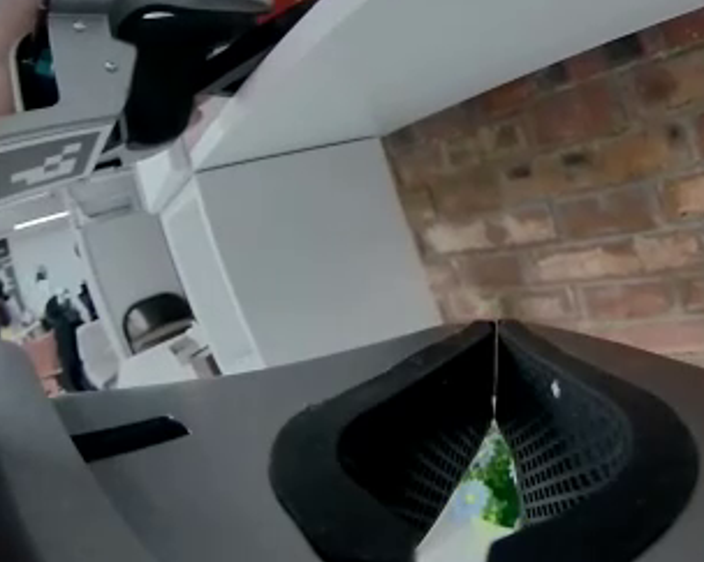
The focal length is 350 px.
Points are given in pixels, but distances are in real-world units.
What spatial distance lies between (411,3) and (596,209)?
333 millimetres

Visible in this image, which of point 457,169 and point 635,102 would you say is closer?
point 635,102

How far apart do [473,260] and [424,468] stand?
43.5cm

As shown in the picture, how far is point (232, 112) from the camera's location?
0.200 m

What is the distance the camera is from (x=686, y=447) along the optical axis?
0.044 m

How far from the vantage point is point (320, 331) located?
1.271ft

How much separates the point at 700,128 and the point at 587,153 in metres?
0.124

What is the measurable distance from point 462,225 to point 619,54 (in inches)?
12.30

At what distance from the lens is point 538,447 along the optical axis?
0.091m

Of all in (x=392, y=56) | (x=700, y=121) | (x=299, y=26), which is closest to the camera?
(x=299, y=26)

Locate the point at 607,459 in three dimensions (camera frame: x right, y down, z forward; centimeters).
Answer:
(4.6, 4.1, 6.0)

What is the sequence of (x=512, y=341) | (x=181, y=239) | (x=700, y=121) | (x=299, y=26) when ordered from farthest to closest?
1. (x=181, y=239)
2. (x=700, y=121)
3. (x=299, y=26)
4. (x=512, y=341)

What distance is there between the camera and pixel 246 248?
0.346 meters

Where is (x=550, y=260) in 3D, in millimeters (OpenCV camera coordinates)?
(241, -14, 394)

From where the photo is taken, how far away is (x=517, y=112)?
0.334 metres

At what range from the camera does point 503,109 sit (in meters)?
0.347

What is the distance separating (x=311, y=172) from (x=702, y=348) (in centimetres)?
49.3

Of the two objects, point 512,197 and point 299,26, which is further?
point 512,197

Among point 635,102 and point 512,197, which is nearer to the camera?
point 635,102

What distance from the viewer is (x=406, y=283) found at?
1.479 feet

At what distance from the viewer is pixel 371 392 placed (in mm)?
83

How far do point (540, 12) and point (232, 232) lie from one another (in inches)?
12.10

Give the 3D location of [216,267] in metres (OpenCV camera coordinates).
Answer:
(-0.210, -0.015, 0.585)
